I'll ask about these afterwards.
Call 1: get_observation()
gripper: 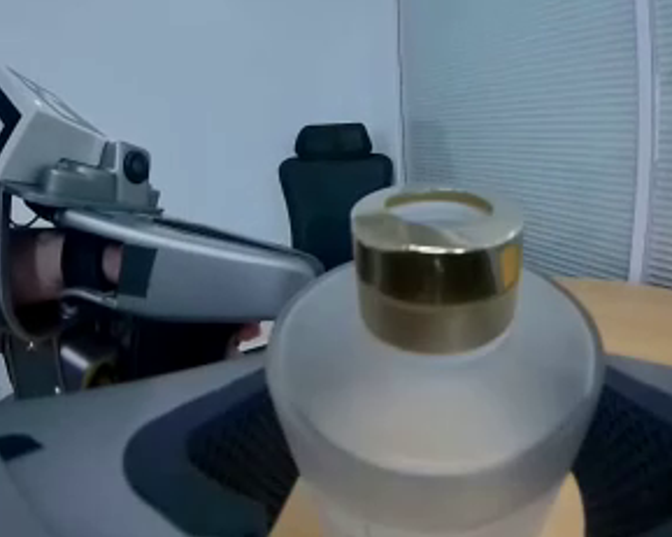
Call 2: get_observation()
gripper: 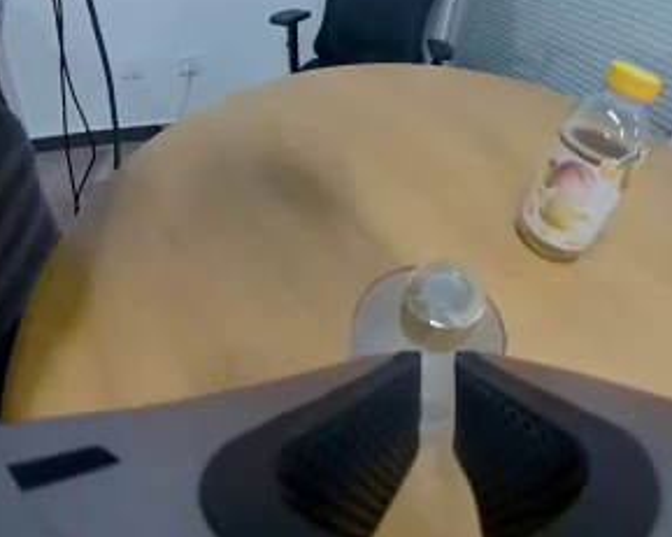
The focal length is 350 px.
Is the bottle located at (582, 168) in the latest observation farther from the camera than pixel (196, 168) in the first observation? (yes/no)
No
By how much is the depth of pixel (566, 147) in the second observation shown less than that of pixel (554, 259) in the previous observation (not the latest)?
73.3 centimeters
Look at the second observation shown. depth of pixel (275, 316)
Approximately 23.6 centimeters
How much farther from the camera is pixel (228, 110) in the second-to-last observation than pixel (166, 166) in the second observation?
114.9 centimeters
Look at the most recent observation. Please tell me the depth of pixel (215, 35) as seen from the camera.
Approximately 133.7 centimeters
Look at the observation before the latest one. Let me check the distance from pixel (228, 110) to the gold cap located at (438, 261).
Approximately 165.7 centimeters
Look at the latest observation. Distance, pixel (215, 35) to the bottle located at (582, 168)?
Approximately 163.8 centimeters
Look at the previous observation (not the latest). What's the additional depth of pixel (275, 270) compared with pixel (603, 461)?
Approximately 8.0 centimeters
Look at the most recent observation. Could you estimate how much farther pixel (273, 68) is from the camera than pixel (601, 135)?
Approximately 130.9 centimeters
